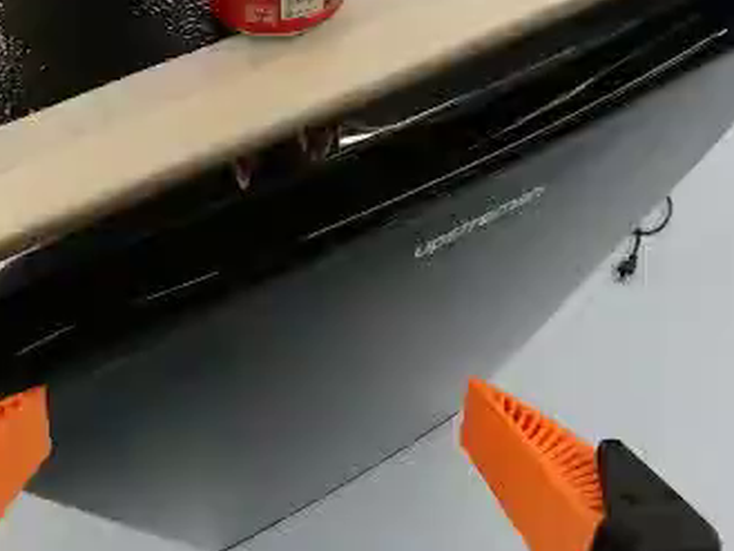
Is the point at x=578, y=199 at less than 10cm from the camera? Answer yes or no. no
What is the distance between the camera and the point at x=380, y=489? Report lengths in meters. 0.884m
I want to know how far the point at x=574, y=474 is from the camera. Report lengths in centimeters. 14.5cm
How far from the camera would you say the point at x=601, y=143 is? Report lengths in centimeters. 27.2cm
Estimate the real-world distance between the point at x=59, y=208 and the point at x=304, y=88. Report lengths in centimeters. 9.8cm
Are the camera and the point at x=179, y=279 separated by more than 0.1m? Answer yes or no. yes
